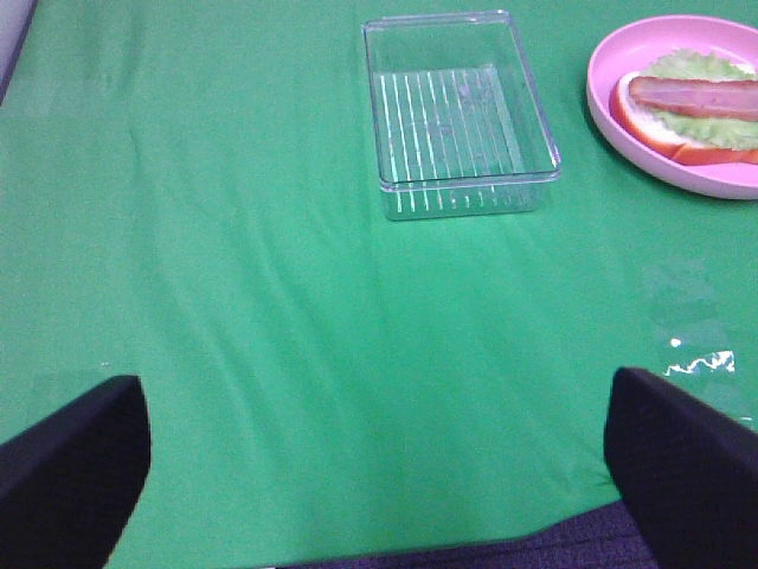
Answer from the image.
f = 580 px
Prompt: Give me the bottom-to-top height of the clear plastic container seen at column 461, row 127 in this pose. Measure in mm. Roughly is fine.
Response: About 48 mm.

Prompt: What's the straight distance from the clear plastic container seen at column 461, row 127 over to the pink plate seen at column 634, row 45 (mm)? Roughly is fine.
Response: About 188 mm.

